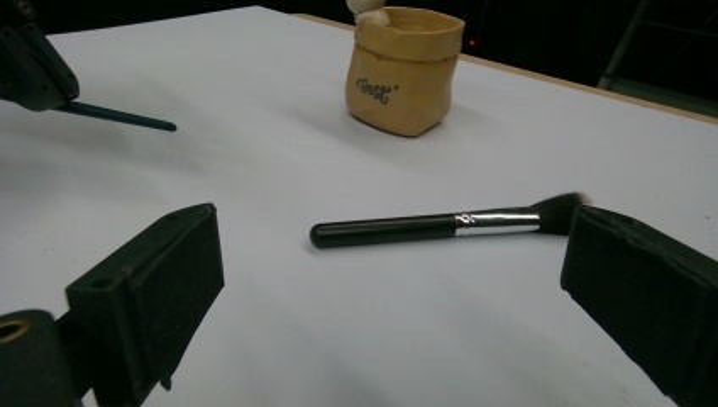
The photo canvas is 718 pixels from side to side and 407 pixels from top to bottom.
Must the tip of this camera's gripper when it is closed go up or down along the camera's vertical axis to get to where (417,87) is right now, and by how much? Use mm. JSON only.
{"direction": "up", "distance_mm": 88}

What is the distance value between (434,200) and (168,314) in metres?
0.174

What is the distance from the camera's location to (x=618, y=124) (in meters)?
0.318

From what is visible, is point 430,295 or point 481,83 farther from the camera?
point 481,83

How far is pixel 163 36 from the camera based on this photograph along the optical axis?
46.6 centimetres

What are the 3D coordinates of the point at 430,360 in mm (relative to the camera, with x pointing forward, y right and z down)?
(141, 28, 60)

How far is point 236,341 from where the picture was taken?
14.4cm

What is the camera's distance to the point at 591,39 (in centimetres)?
144.5

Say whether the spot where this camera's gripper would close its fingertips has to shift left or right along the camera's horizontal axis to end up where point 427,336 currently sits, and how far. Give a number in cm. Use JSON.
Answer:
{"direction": "right", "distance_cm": 1.9}

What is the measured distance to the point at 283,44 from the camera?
1.530 feet

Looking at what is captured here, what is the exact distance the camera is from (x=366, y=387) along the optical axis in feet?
0.433

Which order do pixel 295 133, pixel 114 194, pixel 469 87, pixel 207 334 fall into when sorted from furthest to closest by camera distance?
pixel 469 87, pixel 295 133, pixel 114 194, pixel 207 334

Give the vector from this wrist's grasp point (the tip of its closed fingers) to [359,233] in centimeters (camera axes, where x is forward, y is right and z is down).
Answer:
(7.1, -0.8, 0.8)

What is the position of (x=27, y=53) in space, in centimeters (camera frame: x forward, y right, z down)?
(18.9, -17.1, -7.7)

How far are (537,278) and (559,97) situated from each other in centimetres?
26.1

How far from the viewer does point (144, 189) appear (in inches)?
8.71

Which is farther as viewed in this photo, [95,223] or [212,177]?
[212,177]

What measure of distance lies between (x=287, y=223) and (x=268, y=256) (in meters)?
0.026

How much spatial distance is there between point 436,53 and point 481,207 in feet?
0.359

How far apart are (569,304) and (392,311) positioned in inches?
3.19

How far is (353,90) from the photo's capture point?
28.9cm

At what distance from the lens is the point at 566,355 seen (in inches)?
5.70

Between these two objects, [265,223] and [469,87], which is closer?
[265,223]

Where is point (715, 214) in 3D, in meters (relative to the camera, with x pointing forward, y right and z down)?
(0.222, 0.217, 0.007)

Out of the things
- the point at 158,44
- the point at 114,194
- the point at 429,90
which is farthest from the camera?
the point at 158,44

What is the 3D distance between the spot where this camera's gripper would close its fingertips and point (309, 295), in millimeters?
69

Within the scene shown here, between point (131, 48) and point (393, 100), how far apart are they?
0.347 metres
